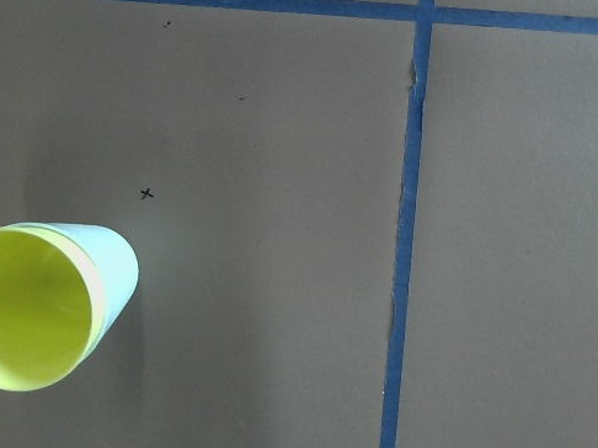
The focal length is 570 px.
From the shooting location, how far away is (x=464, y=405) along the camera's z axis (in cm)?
36.9

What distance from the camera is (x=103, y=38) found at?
35.0 centimetres

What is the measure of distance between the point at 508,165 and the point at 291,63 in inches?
5.92

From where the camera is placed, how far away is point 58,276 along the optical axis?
357 millimetres

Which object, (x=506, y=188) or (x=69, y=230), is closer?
(x=69, y=230)

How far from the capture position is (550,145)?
0.350 metres

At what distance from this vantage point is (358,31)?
1.136 feet

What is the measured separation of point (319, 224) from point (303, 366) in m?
0.091

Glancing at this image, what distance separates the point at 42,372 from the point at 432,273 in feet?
0.744

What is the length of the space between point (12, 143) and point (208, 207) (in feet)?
0.422

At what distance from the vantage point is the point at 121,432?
1.233ft

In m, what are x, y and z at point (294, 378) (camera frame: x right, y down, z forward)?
(-0.003, 0.099, 0.370)

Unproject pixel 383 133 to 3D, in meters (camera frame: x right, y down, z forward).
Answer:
(0.053, -0.057, 0.352)

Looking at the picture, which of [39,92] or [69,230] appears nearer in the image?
[69,230]

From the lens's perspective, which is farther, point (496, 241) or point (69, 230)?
point (496, 241)

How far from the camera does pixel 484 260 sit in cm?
35.9

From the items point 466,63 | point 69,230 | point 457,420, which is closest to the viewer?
point 69,230

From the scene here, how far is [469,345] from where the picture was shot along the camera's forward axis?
36.5cm

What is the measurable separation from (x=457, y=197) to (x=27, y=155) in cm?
27.1

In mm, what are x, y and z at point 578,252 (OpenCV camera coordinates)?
(177, 18, 357)

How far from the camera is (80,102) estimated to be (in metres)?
0.355

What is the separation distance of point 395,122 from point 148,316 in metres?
0.199

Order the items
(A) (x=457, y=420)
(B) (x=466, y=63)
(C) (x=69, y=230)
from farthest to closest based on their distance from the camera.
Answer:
(A) (x=457, y=420) > (B) (x=466, y=63) > (C) (x=69, y=230)
